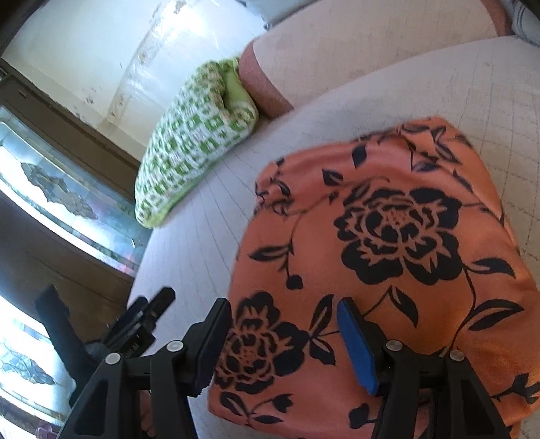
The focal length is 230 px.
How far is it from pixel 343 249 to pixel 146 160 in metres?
0.68

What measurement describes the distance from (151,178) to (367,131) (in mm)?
567

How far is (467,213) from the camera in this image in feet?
0.28

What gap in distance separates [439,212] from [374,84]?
1.141 feet

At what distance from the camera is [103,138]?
94.9cm

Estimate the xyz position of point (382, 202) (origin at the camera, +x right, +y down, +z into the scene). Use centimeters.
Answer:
(6.7, -1.1, 12.4)

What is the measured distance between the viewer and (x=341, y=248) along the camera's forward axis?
0.399 feet

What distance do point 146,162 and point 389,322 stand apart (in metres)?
0.72

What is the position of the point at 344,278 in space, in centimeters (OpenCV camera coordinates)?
(3.8, 3.0, 11.0)

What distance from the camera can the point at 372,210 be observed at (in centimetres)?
12.5

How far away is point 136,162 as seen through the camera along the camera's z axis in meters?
1.09

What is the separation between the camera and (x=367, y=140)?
0.16 metres

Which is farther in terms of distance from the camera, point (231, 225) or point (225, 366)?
point (231, 225)

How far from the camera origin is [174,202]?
0.63 meters

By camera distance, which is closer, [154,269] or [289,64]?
[289,64]

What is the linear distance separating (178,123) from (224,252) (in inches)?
15.84

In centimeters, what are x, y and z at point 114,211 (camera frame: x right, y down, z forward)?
(-79.1, -6.2, 95.7)

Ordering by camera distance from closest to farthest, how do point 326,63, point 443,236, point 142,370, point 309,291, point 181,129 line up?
point 142,370 < point 443,236 < point 309,291 < point 326,63 < point 181,129

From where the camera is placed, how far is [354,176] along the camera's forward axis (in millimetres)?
166

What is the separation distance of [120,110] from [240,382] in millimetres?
1329

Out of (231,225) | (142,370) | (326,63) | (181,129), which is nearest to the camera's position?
(142,370)

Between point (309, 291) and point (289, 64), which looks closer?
point (309, 291)

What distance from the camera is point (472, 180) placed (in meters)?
0.09
